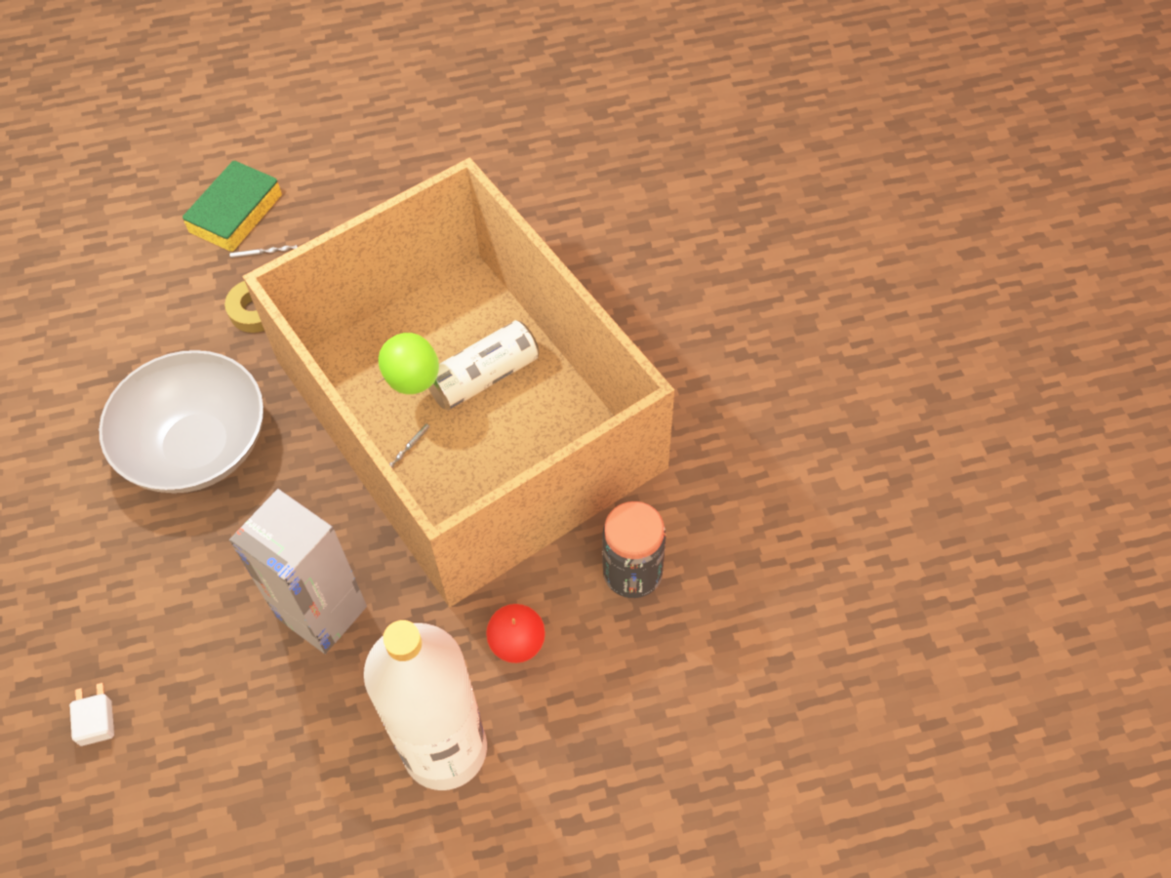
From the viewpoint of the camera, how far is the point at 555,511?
1364mm

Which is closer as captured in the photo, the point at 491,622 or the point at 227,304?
the point at 491,622

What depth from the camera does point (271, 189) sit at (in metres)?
1.66

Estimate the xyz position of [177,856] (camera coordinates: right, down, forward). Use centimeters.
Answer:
(-40.6, 41.5, 125.3)

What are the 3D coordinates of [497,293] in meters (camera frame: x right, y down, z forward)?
(-0.112, -0.185, 1.593)

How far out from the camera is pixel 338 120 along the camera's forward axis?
1.75 meters

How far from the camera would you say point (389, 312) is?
1.58 meters

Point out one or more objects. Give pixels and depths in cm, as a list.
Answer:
- bowl (181, 421): 150.4 cm
- box (300, 570): 120.2 cm

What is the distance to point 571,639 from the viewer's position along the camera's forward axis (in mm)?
1361

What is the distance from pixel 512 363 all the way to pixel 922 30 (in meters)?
0.83

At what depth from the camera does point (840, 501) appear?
1439 mm

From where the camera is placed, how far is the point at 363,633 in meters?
1.37

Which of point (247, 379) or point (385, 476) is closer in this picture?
point (385, 476)

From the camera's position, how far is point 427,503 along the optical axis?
1.44m

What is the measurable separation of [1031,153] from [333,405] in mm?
1008

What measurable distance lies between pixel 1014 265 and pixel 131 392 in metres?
1.10

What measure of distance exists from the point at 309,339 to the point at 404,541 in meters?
0.30

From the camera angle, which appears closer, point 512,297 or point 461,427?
point 461,427
